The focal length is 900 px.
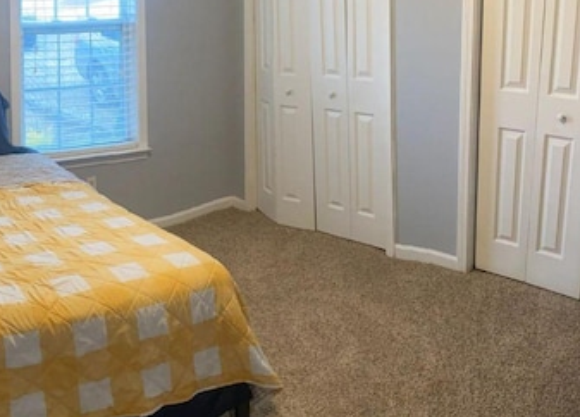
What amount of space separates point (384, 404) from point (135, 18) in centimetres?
279

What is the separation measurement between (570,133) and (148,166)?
2.31m

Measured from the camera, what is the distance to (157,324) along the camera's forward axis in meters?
2.50

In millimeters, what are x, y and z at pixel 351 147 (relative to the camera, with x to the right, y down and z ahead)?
(320, -317, 4836)

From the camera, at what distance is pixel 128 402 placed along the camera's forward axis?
245cm

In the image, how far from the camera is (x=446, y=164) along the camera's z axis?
14.4 ft

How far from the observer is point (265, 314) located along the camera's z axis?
3.86 metres

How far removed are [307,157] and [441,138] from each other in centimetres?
94

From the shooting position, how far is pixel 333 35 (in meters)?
4.79

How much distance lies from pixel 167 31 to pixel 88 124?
2.27 ft

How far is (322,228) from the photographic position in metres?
5.10

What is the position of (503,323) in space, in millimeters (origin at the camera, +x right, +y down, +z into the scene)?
(869, 472, 3796)

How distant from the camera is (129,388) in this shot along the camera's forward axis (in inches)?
96.6

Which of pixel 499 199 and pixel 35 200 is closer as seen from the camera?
pixel 35 200

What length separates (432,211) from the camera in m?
4.50

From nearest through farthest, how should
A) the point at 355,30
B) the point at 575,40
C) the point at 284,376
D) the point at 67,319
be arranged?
the point at 67,319 → the point at 284,376 → the point at 575,40 → the point at 355,30

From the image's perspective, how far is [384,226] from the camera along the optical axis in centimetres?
473

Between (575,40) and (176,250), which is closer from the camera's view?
(176,250)

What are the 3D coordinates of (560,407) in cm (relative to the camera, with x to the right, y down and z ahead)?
(89, 66, 307)

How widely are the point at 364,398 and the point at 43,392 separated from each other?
1.21 m

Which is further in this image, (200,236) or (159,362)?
(200,236)

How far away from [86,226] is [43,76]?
6.38 feet

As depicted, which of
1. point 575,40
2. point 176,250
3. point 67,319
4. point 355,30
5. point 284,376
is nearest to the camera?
point 67,319
